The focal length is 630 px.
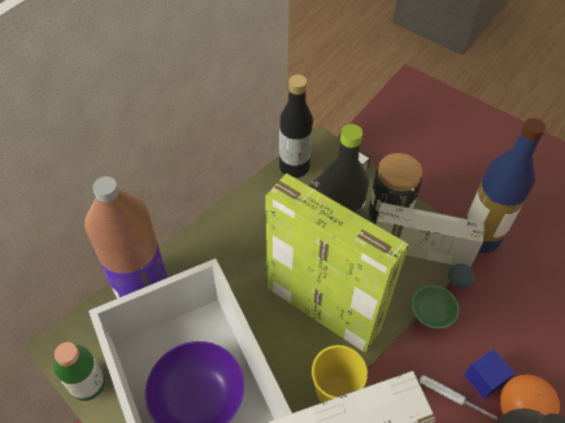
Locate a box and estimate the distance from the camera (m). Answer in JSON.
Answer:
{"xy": [330, 261], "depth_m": 0.875}

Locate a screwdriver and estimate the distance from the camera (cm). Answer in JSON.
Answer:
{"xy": [452, 395], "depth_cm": 97.2}

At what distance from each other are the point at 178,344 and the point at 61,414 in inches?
32.18

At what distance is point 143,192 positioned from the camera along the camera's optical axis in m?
1.429

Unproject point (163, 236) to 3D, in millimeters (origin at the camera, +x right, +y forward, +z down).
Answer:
(-304, 1615, 64)

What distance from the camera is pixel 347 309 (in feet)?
3.113

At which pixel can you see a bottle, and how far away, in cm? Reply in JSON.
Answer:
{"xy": [505, 187], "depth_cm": 97.3}

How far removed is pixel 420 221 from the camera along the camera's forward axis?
105.7cm

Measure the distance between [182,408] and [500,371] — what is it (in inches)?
19.17

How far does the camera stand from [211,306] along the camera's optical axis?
3.486 ft

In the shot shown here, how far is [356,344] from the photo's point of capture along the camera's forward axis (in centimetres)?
101.9

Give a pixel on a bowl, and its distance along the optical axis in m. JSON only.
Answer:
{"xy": [194, 389], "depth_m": 0.980}

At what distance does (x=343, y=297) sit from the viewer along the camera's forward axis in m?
0.929

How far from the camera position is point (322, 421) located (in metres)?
0.672

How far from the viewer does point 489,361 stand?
3.177 ft

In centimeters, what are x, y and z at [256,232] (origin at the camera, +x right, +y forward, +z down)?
(-4.7, 114.9, 3.8)
